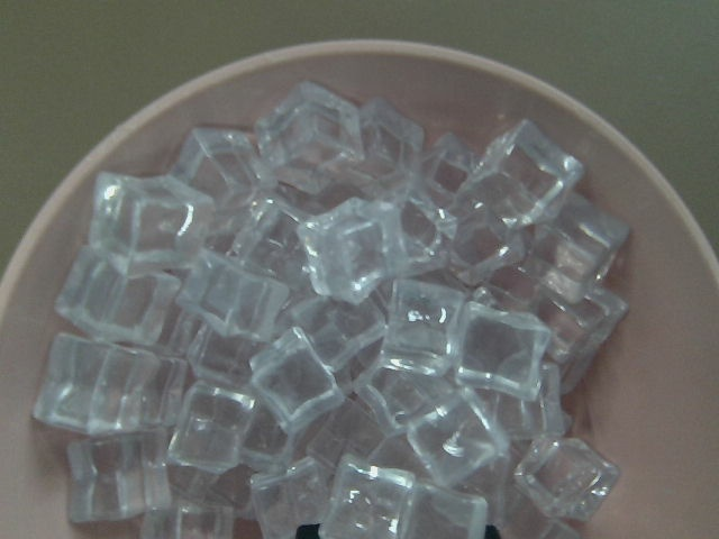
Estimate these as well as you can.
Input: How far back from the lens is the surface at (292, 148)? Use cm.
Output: 15.7 centimetres
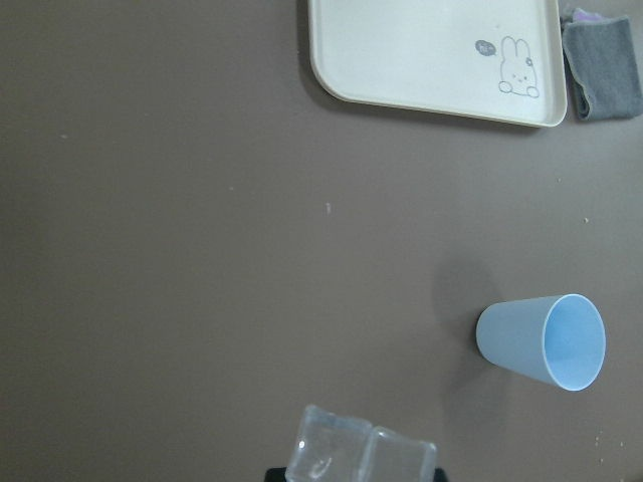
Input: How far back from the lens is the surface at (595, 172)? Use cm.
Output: 53.8 centimetres
